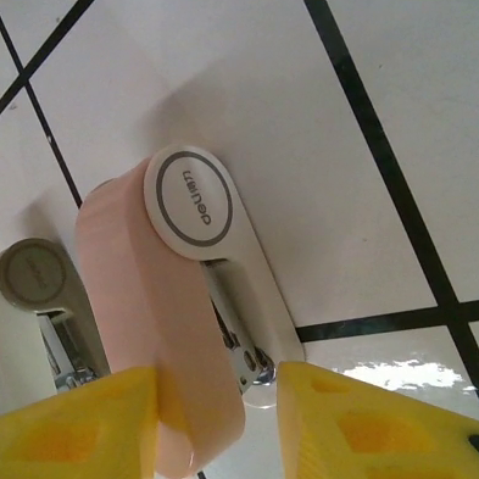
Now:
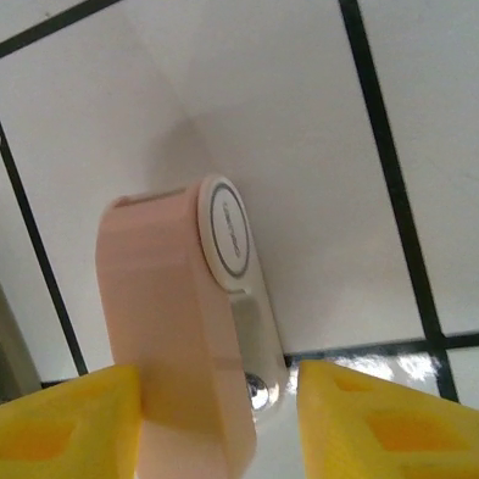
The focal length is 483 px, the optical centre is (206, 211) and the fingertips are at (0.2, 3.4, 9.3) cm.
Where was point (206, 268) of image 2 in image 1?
[158, 239]
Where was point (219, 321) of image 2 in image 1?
[186, 294]
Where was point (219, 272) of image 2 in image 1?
[173, 242]
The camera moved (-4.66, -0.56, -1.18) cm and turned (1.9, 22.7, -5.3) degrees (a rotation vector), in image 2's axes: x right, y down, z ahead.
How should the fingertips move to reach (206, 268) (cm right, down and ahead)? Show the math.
In image 1: (158, 239)
Lens distortion: small
Without the rotation = (158, 239) rotated by (-1.9, -22.7, 5.3) degrees = (-59, 245)
Shift in x = -59 − 206 = -265 px
Pixels from centre = -59 − 206 = -265 px
Depth = (focal length × move right − pixels from centre × move ahead) ÷ shift = (483 × (-4.66) − (-265) × (-1.18)) ÷ (-265) = (-2250.78 − 312.7) ÷ (-265) = -2563.48 ÷ (-265) = 9.7 cm
Right of the camera = (x − centre x) × depth ÷ focal length = (206 − 206) × 9.7 ÷ 483 = 0.0 cm
Down from the camera = (y − centre y) × depth ÷ focal length = (268 − 211) × 9.7 ÷ 483 = 1.1 cm
From the fingertips = (right, down, depth) − fingertips = (0.0, 1.1, 9.7) − (0.2, 3.4, 9.3) = (-0.2, -2.3, 0.4) cm
Between the fingers? no
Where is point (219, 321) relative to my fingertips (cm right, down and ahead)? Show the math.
In image 1: (186, 294)
Lens distortion: small
Without the rotation = (186, 294) rotated by (-1.9, -22.7, 5.3) degrees = (-30, 309)
Shift in x = -30 − 219 = -249 px
Pixels from centre = -30 − 206 = -236 px
Depth = (focal length × move right − pixels from centre × move ahead) ÷ shift = (483 × (-4.66) − (-236) × (-1.18)) ÷ (-249) = (-2250.78 − 278.48) ÷ (-249) = -2529.26 ÷ (-249) = 10.2 cm
Right of the camera = (x − centre x) × depth ÷ focal length = (219 − 206) × 10.2 ÷ 483 = 0.3 cm
Down from the camera = (y − centre y) × depth ÷ focal length = (321 − 211) × 10.2 ÷ 483 = 2.3 cm
From the fingertips = (right, down, depth) − fingertips = (0.3, 2.3, 10.2) − (0.2, 3.4, 9.3) = (0.1, -1.1, 0.9) cm
Between the fingers? maybe
